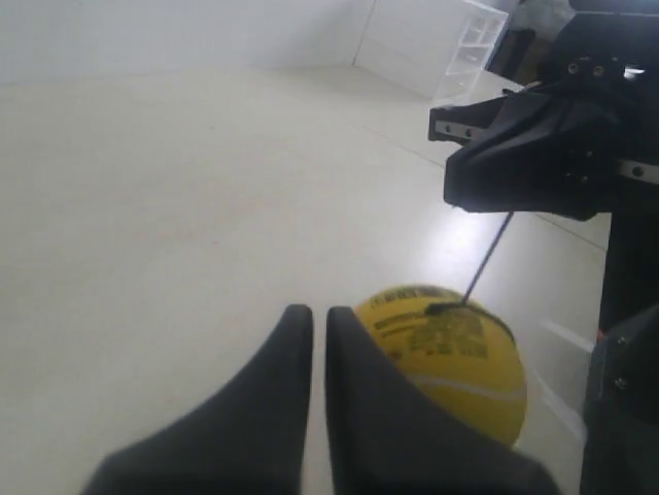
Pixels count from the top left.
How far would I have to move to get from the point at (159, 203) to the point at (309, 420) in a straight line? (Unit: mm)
Straight line: 265 mm.
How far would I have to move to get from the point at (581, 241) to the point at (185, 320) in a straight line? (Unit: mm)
Straight line: 609 mm.
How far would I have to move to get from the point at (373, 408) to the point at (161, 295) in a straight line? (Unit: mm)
Straight line: 343 mm.
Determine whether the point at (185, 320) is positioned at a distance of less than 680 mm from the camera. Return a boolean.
True
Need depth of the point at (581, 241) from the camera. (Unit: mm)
751 mm from the camera.
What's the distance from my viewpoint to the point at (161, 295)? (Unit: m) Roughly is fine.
0.39 m from the camera.
